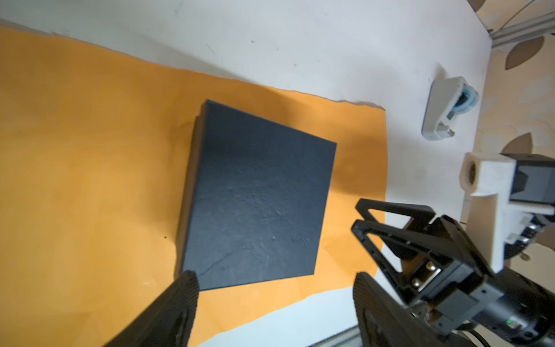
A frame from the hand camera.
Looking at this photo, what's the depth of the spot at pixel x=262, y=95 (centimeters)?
23.4

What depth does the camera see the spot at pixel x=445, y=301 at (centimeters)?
16.8

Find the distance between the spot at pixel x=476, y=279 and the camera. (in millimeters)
160

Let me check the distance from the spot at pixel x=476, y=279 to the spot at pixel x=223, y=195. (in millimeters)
218

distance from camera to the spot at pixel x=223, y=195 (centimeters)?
14.6

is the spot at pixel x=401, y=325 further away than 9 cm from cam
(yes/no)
no

